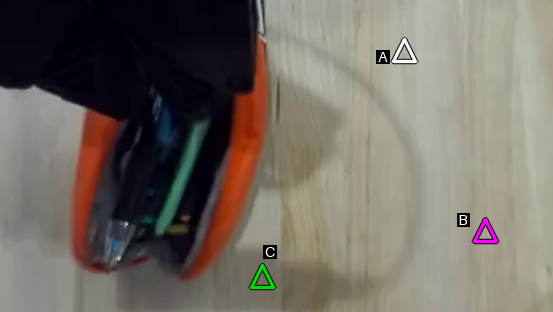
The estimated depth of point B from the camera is 33.4 cm.
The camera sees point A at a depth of 34.1 cm.
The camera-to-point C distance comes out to 31.2 cm.
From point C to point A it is 19.3 cm.
